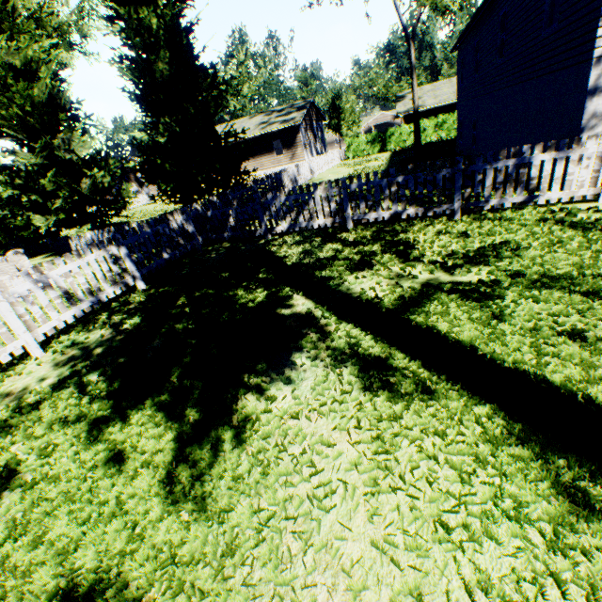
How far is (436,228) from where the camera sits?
6996 millimetres

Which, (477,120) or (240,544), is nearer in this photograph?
(240,544)

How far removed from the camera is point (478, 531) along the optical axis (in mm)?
1862

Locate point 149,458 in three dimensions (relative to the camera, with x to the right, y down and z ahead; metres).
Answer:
(-1.44, 1.49, 2.85)

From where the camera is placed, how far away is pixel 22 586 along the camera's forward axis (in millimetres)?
2139

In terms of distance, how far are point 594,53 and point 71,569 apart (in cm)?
1110

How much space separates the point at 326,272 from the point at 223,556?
4.64 m

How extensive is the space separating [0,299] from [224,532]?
18.1ft

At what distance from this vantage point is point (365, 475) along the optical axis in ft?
7.61

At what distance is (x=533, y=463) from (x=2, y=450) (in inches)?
203

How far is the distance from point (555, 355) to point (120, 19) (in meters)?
16.2

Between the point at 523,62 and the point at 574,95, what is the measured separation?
4.18 meters

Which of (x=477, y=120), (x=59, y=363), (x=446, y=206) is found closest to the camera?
(x=59, y=363)

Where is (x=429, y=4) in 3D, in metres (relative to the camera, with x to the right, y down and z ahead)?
(8.92, -20.61, 20.91)

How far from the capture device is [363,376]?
3.22 m

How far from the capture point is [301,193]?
8.41m

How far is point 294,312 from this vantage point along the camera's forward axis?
486cm

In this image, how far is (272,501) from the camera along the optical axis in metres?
2.26

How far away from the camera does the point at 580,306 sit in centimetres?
343

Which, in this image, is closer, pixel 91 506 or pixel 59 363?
pixel 91 506

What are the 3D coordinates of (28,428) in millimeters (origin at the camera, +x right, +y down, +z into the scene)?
(-3359, 1572, 3713)

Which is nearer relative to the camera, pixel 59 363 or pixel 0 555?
pixel 0 555

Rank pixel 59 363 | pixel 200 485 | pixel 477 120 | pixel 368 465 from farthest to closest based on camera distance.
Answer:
pixel 477 120 → pixel 59 363 → pixel 200 485 → pixel 368 465
